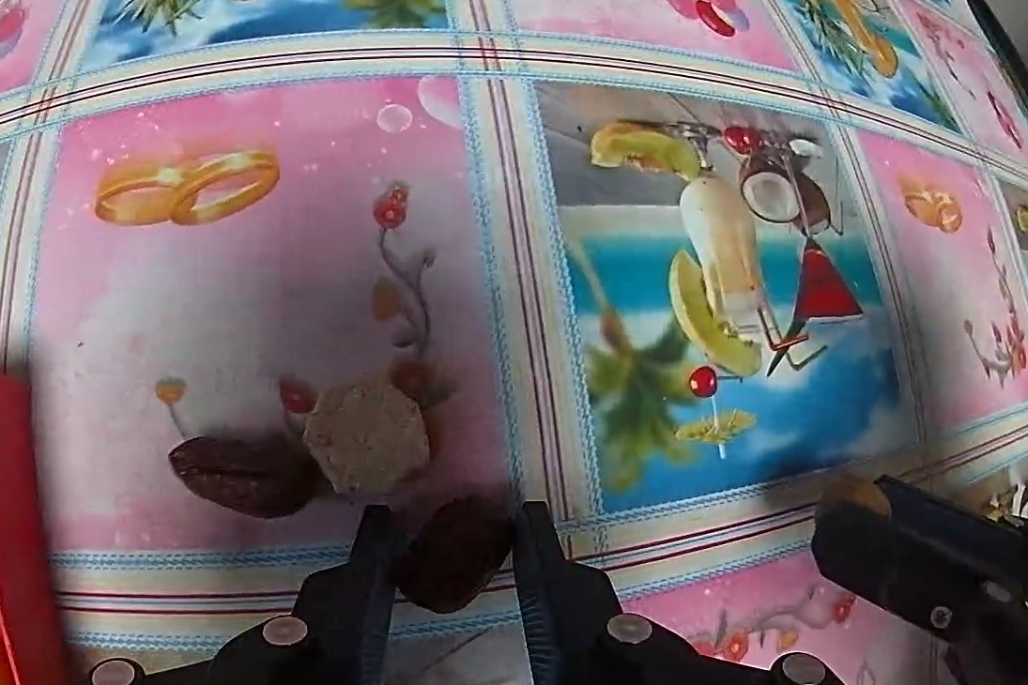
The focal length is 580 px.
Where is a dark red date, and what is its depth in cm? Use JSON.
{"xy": [453, 562], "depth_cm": 12.0}
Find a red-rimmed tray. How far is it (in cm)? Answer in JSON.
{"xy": [6, 482], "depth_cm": 10.6}
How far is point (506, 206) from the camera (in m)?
0.15
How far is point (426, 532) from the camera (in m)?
0.12
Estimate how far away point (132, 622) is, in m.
0.11
